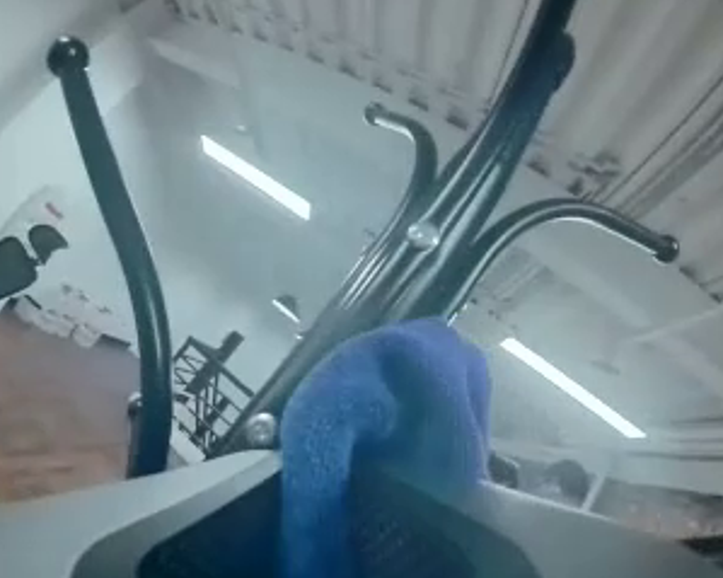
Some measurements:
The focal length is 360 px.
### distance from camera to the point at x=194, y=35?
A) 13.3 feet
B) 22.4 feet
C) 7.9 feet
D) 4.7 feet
C

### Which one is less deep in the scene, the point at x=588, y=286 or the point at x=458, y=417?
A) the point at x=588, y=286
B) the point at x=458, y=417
B

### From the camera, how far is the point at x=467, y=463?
0.3 feet

